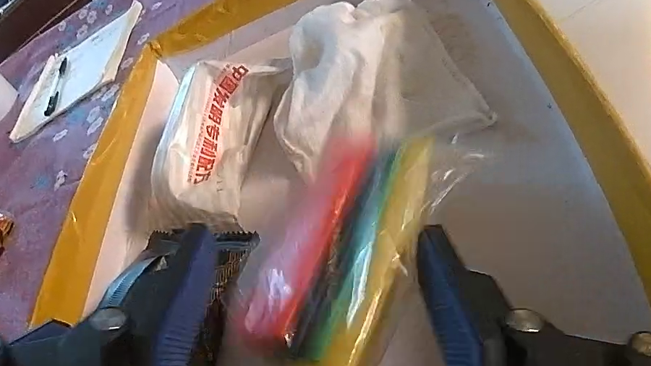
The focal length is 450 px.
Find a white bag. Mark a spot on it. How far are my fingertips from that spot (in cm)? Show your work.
Where the fingertips would meet: pixel (315, 239), depth ~ 12.9 cm
White bag: pixel (374, 69), depth ~ 20.2 cm
Forward = object depth - fingertip depth = 20.2 - 12.9 = 7.3 cm
Right of the fingertips ~ 2.7 cm
Down from the fingertips ~ -5.8 cm
Straight-line distance = sqrt(forward**2 + right**2 + down**2) = sqrt(7.3**2 + 2.7**2 + (-5.8)**2) = 9.7 cm
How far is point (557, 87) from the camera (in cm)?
14.1
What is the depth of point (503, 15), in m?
0.191
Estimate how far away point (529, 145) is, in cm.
14.8
